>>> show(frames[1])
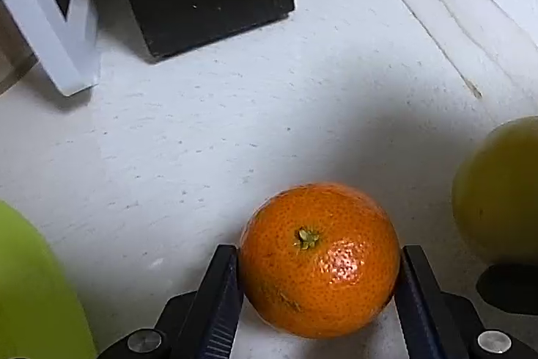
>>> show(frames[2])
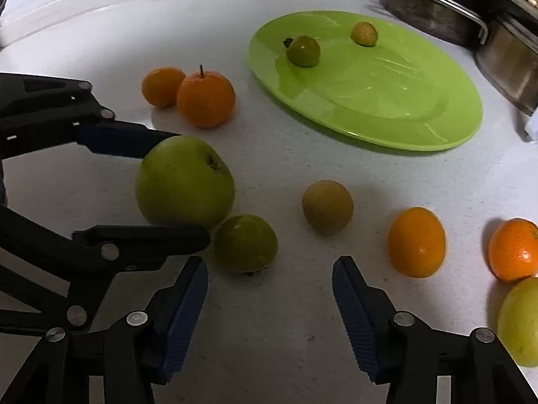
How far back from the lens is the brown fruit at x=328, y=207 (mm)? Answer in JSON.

{"result_mm": 141}

